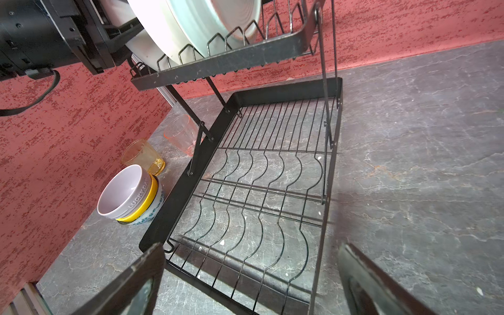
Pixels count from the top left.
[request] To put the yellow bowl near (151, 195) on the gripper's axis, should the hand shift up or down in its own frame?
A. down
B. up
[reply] A
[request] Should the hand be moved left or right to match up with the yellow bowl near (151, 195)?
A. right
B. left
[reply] B
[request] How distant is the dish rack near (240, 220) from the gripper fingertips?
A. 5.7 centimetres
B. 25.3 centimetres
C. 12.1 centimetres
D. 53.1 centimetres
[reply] B
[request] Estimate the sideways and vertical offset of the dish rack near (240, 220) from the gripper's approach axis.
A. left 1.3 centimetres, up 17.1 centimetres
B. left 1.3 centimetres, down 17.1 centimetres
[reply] B
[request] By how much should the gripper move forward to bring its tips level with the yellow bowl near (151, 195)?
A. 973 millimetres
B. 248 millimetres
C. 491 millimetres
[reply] B
